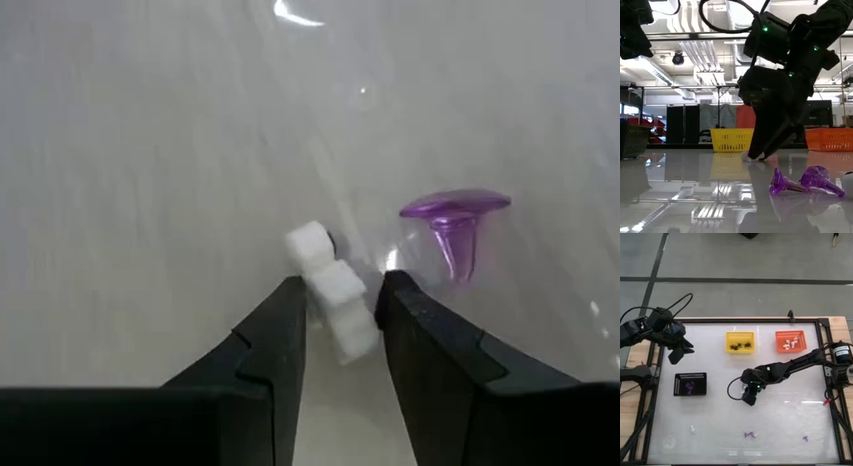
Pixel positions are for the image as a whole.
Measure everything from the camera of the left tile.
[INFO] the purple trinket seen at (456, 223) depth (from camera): 89 mm.
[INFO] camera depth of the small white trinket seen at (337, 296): 96 mm.
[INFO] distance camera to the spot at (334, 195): 99 mm.
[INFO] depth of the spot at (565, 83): 83 mm.
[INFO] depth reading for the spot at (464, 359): 66 mm.
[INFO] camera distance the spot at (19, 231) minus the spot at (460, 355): 69 mm.
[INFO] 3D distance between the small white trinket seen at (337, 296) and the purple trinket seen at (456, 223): 31 mm.
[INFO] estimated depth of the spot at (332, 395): 98 mm.
